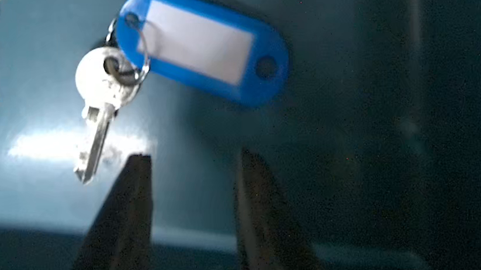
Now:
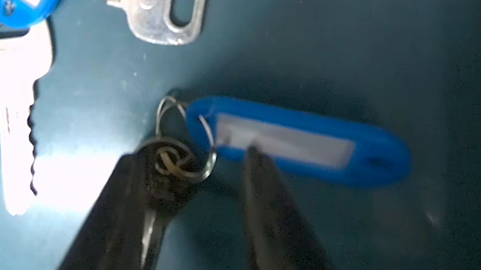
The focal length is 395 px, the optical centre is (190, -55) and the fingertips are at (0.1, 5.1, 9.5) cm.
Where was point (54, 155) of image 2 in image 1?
[14, 68]
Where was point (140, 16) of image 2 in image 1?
out of view
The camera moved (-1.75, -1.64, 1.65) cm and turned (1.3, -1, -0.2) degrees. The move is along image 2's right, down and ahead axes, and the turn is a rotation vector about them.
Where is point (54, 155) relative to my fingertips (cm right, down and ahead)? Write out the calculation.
Same point in image 1: (14, 68)
Lens distortion: small
With the camera's turn undone = (14, 68) rotated by (-1.3, 1, 0.2) degrees = (21, 76)
Shift in y = 76 - 155 = -79 px
Pixels from centre = 76 - (-55) = 131 px
Depth = (focal length × move down - pixels from centre × move ahead) / shift = (395 × (-1.64) - 131 × 1.65) / (-79) = (-647.8 - 216.15) / (-79) = -863.95 / (-79) = 10.9 cm
Right of the camera ≈ -3.8 cm
Down from the camera ≈ 5.4 cm
Offset = (right, down, depth) - fingertips = (-3.8, 5.4, 10.9) - (0.1, 5.1, 9.5) = (-3.9, 0.3, 1.4) cm
Would the fingertips close on that exact spot? maybe
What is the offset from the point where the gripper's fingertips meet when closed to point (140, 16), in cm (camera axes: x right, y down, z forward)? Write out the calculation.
Same point in image 1: out of view, so can't triangulate
Depth by eye ≈ 11.1 cm
Right of the camera = (x - centre x) × depth / focal length = (140 - 190) × 11.1 / 395 = -1.4 cm
Down from the camera = (y - centre y) × depth / focal length = (16 - (-55)) × 11.1 / 395 = 2.0 cm
Offset = (right, down, depth) - fingertips = (-1.4, 2.0, 11.1) - (0.1, 5.1, 9.5) = (-1.5, -3.1, 1.6) cm
Would the fingertips close on that exact spot? no
